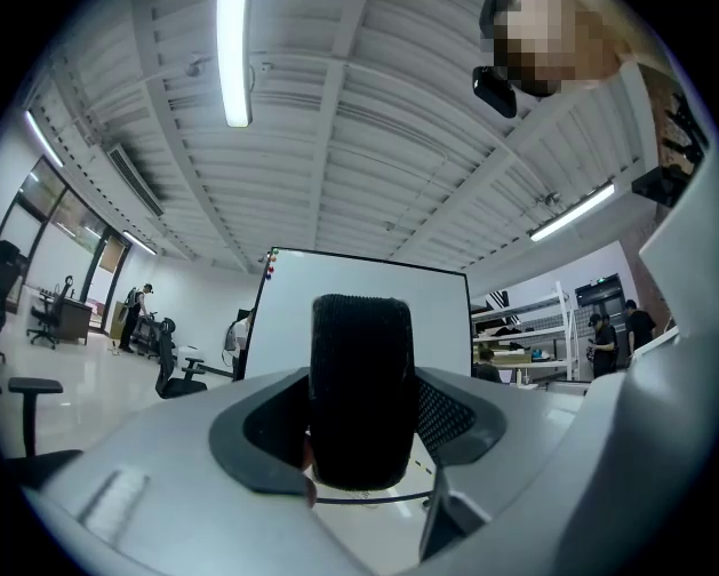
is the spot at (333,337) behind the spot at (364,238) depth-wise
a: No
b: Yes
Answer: a
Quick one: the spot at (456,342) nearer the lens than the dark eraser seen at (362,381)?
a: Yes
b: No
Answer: b
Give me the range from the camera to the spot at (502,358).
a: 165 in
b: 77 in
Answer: b
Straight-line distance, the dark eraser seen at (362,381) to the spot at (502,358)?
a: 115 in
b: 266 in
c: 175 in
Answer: a
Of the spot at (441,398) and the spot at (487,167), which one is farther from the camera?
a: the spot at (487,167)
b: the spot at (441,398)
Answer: a
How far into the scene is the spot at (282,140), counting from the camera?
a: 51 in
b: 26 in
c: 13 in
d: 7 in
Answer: a
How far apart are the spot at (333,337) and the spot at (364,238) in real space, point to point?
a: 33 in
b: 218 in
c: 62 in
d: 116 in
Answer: d
